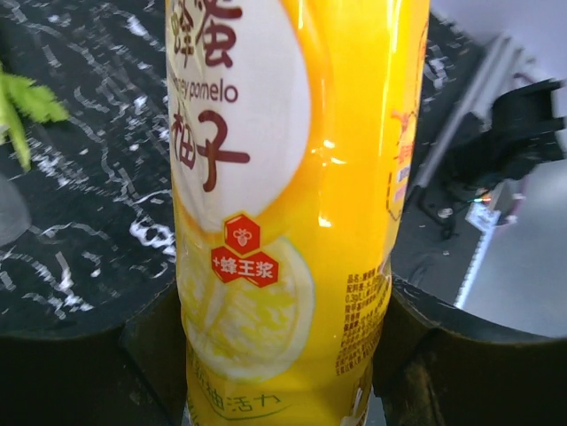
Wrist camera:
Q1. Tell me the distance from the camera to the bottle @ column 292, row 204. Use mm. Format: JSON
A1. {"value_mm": 66}

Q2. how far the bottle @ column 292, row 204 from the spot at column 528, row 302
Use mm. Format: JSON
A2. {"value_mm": 546}

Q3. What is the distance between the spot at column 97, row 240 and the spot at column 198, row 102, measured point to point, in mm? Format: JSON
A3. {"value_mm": 325}

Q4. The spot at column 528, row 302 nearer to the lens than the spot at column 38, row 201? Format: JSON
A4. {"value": false}

